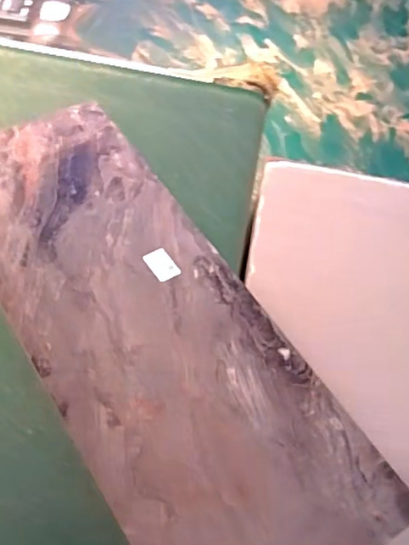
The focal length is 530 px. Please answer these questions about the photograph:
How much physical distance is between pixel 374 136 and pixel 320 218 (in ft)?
5.215

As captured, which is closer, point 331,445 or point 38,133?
point 331,445

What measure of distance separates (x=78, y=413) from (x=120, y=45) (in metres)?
2.257

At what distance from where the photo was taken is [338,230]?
1043 millimetres

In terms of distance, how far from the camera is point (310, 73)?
8.720 feet

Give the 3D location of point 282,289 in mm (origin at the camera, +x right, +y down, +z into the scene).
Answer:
(145, 37, 1023)

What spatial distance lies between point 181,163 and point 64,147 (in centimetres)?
22.8

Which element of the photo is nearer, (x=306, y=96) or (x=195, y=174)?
(x=195, y=174)

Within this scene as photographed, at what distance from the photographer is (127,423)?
2.369 ft

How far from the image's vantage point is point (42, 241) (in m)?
0.890

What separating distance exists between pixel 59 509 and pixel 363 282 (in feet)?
2.129

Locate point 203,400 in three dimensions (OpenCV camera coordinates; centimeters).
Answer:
(-0.2, 19.1, 76.3)

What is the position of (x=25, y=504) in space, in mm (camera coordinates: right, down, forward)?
(-243, 317, 664)

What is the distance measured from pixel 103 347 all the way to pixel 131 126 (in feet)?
1.732

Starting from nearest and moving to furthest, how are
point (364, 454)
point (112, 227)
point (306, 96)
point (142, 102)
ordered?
1. point (364, 454)
2. point (112, 227)
3. point (142, 102)
4. point (306, 96)

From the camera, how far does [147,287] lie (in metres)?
0.862

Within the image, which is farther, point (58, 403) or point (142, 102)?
point (142, 102)

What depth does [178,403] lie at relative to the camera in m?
0.753

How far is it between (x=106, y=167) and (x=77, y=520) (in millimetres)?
630

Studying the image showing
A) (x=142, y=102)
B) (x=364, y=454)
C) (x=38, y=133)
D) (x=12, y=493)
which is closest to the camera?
(x=12, y=493)

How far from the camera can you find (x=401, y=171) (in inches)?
97.54

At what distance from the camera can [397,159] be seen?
2472mm

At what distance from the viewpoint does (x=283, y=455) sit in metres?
0.730
